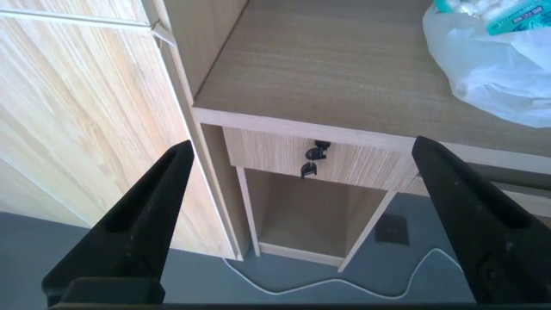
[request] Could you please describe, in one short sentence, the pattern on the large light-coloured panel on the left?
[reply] It has a streaky wood-grain pattern.
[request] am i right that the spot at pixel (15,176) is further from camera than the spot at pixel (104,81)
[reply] Yes
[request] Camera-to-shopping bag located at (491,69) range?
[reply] 28.4 centimetres
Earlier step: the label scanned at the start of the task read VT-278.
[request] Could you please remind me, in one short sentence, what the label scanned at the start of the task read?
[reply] The label read VT-278.
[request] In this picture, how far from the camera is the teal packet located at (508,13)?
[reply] 36.6 centimetres
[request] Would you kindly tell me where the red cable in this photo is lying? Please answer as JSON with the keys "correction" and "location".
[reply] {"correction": "The cable is white, not red.", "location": "on the grey floor"}
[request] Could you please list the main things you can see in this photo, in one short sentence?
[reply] I can see a wooden desk with a drawer and an open shelf space, a light wood panel, a white plastic bag with a teal item, a cable on a grey floor, and black gripper fingers.
